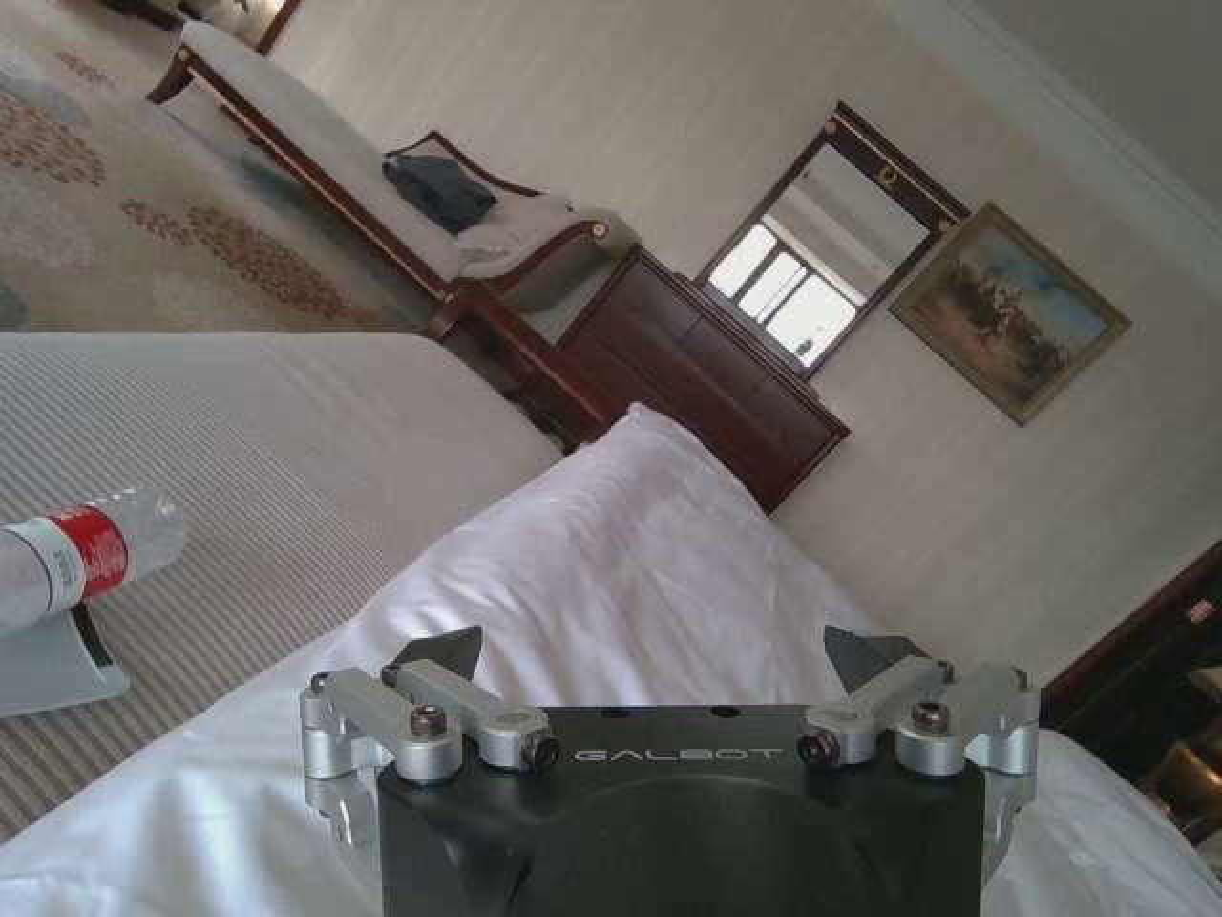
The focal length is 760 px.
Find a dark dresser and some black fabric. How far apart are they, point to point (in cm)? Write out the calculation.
Dark dresser: at (652, 342), depth ≈ 310.1 cm
Black fabric: at (430, 182), depth ≈ 304.8 cm
Offset in the image plane ≈ 111.0 cm
Depth offset = 310.1 − 304.8 = 5.3 cm
Total distance = √(offset in the image plane² + depth offset²) = √(111.0² + 5.3²) = 111.1 cm
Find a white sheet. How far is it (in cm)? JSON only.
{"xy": [631, 581], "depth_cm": 80.2}
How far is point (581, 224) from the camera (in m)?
2.806
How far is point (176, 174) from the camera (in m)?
2.595
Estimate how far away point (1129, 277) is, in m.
3.189
